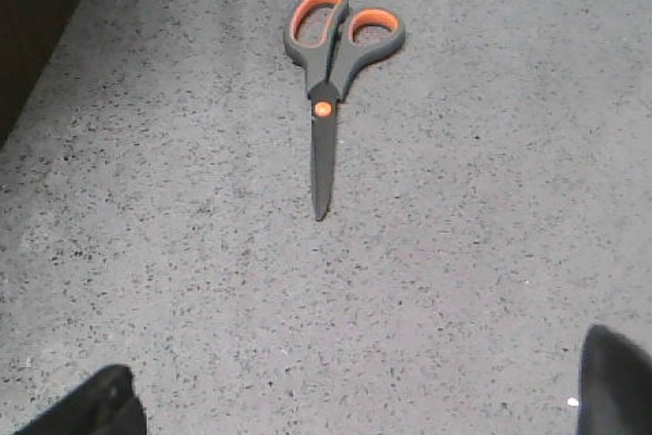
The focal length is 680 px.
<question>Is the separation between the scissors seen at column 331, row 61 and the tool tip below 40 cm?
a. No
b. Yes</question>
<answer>b. Yes</answer>
